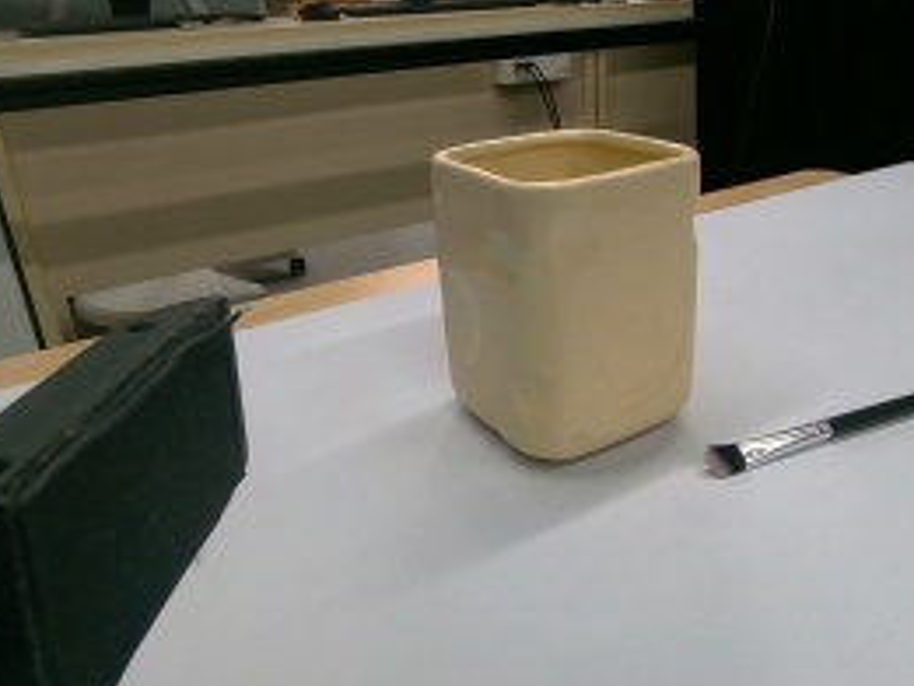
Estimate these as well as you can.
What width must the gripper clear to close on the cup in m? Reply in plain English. The span of the cup from edge to edge is 0.096 m.
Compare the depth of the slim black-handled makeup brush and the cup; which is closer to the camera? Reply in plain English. Between the cup and the slim black-handled makeup brush, the nearer to the camera turns out to be the cup.
